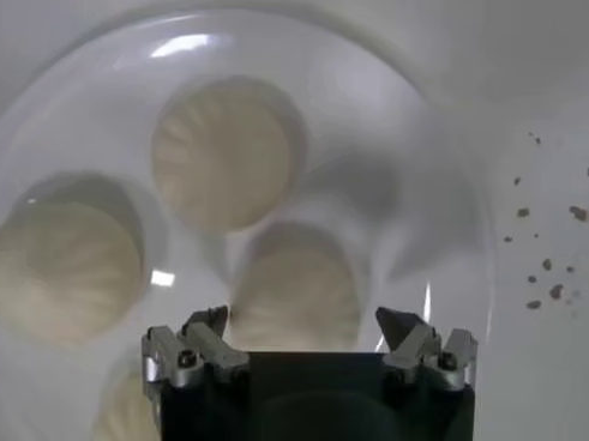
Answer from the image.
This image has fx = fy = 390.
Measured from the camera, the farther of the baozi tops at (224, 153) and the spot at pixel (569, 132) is the spot at pixel (569, 132).
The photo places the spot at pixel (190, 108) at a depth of 0.232 m.
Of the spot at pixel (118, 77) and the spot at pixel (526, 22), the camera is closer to the spot at pixel (118, 77).
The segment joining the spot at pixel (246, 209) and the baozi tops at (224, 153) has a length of 0.036 m.
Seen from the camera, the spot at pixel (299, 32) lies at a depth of 0.225 m.
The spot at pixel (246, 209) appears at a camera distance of 0.242 m.
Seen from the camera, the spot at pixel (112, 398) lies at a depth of 0.244 m.
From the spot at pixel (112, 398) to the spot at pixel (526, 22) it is 0.367 m.
